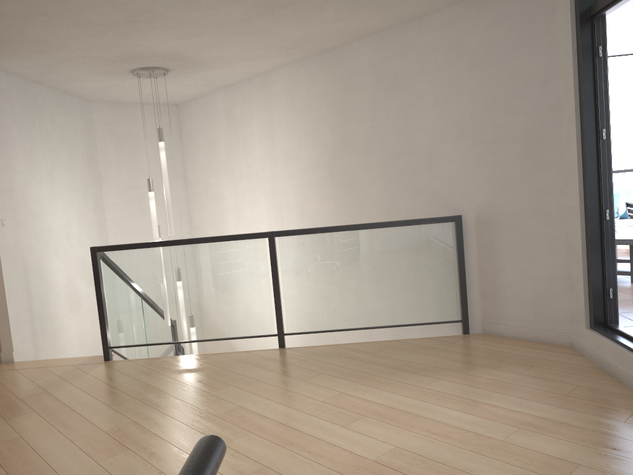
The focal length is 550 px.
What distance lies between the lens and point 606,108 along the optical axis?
11.8 feet

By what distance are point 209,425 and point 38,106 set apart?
4.23 metres

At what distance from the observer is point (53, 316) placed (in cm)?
572

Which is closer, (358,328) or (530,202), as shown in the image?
(530,202)

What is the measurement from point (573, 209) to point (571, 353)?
102 cm

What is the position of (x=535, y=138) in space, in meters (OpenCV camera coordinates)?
(1.62, -0.74, 4.06)

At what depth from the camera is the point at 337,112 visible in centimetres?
552

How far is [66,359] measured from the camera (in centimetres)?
495

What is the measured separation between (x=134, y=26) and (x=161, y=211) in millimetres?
3728

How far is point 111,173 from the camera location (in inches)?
284

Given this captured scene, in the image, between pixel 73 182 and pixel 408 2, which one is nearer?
pixel 408 2

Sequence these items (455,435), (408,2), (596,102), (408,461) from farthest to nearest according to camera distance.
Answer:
(408,2) > (596,102) > (455,435) > (408,461)

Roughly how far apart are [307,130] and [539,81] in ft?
8.40

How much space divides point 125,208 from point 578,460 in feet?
20.6

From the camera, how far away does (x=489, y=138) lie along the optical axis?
4333 mm

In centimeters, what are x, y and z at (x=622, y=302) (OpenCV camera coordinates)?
(267, 57, 479)

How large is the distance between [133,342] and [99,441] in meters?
1.69

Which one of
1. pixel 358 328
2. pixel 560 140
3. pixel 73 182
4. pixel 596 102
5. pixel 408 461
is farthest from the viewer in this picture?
pixel 73 182

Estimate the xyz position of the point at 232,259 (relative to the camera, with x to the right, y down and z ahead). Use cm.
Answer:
(-71, 19, 465)

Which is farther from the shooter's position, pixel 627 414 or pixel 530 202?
pixel 530 202

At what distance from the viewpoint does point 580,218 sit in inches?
147

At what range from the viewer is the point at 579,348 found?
388cm

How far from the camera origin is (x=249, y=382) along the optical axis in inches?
153
